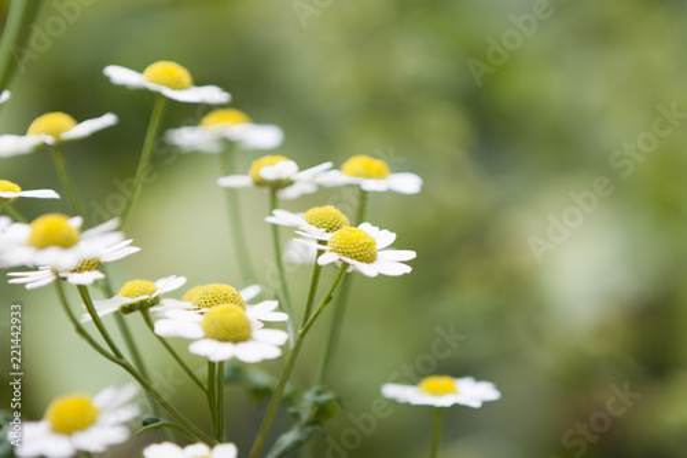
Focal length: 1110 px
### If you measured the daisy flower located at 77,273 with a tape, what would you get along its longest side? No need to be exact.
2 centimeters

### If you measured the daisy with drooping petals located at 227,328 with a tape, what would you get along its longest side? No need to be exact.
2 centimeters

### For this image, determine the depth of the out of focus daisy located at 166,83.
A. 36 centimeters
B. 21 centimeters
B.

